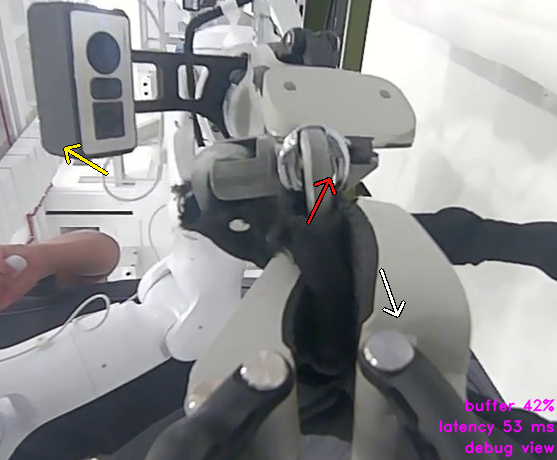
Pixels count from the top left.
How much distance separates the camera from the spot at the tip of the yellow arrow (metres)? About 0.223 m.
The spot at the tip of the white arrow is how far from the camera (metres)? The depth is 0.094 m.
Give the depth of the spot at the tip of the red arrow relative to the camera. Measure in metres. Around 0.113 m.
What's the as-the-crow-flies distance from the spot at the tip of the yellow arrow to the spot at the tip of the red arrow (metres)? It's about 0.156 m.
